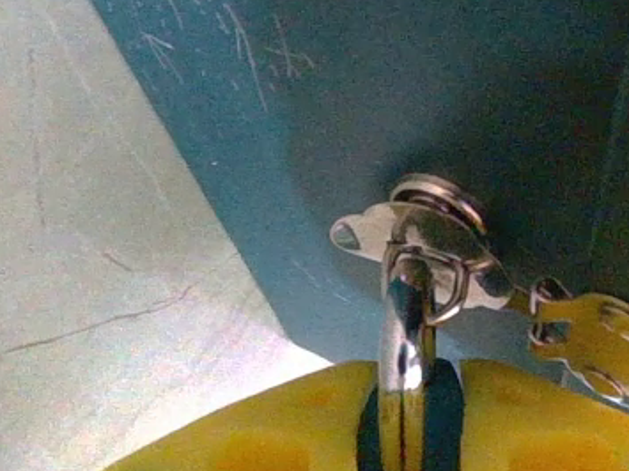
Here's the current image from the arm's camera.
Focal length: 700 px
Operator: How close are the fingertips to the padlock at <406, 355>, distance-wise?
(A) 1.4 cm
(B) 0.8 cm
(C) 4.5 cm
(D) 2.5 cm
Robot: (D)
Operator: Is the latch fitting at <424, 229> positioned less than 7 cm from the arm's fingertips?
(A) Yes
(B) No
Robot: (A)
